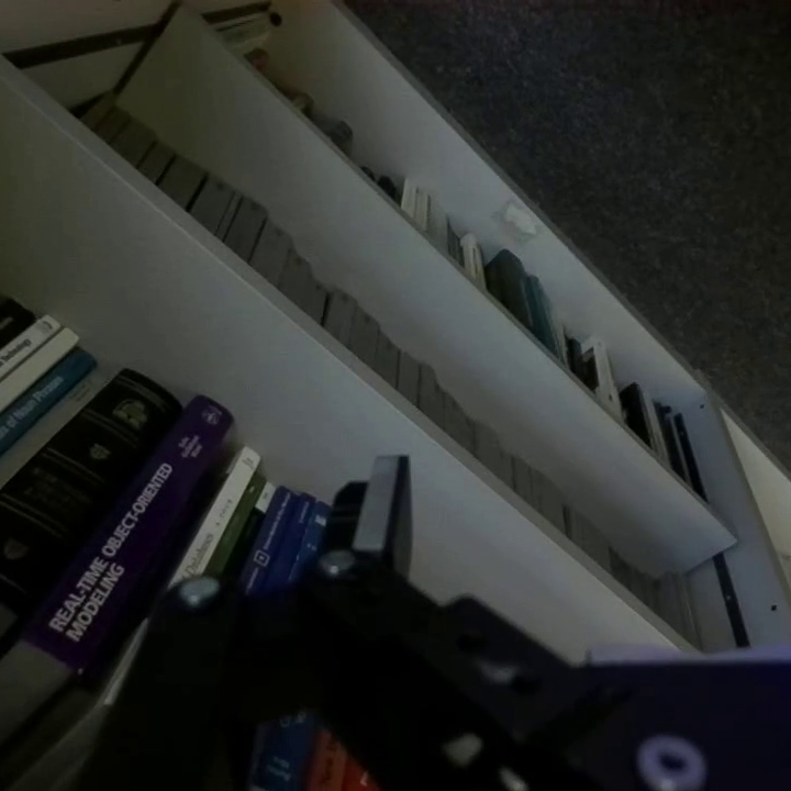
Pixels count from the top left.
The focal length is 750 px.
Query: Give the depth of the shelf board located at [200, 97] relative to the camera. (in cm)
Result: 81.6 cm
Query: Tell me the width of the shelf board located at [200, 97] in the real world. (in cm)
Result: 12.3 cm
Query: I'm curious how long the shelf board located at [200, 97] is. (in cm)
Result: 95.6 cm
